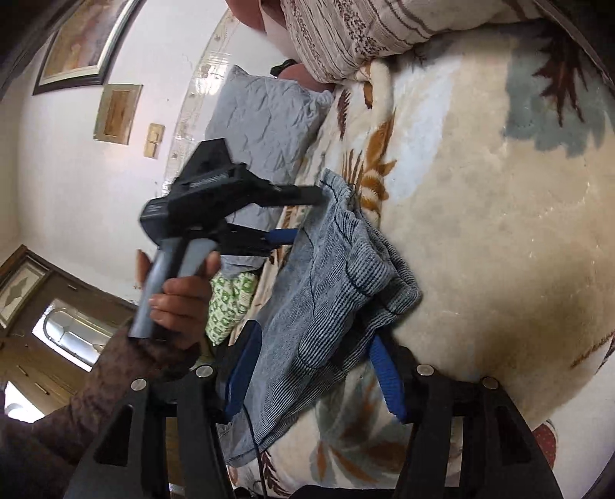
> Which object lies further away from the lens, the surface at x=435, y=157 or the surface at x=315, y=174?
Farther: the surface at x=315, y=174
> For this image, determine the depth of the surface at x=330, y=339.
Estimated at 11 cm.
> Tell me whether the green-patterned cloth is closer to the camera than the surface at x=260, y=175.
No.
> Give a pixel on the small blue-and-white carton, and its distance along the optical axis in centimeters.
I can't answer that: there isn't a small blue-and-white carton in the photo.
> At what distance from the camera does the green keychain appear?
There isn't a green keychain in this view.
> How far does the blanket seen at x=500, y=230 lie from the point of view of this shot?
7 cm.
